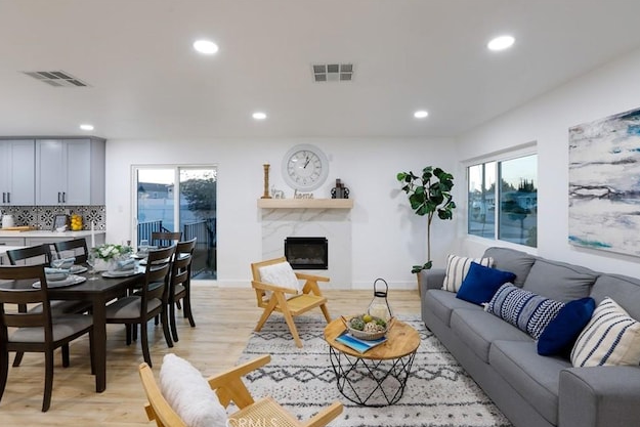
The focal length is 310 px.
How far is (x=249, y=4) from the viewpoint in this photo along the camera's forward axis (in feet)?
5.70

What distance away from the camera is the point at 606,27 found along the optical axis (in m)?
1.97

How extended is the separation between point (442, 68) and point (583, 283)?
6.39 ft

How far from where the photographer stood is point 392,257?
207 inches

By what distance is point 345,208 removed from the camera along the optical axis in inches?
203

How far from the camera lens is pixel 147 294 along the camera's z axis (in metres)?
2.78

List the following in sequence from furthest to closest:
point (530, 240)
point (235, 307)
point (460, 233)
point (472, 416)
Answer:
point (460, 233) → point (235, 307) → point (530, 240) → point (472, 416)

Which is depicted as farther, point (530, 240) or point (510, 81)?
point (530, 240)

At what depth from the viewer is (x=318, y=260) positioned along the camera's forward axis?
5.30 m

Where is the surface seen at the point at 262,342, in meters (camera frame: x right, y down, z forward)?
(-0.59, 1.33, 3.24)

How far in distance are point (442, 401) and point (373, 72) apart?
2598mm

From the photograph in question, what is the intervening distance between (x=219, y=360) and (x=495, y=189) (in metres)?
4.06

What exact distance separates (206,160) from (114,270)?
2.81m

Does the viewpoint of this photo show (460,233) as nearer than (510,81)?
No

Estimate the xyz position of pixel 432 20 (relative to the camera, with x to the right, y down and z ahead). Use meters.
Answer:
(0.68, -1.16, 1.90)

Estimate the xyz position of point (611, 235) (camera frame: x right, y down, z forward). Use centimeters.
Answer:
(223, 17, 241)

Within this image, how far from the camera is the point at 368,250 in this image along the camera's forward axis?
207 inches

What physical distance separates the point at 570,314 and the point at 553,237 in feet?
4.49

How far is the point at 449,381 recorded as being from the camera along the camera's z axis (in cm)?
252

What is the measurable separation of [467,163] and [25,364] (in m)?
5.89

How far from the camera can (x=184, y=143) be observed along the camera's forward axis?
5.33m

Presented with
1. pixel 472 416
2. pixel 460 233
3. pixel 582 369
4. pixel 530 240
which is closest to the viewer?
pixel 582 369

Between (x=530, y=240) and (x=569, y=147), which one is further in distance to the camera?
(x=530, y=240)
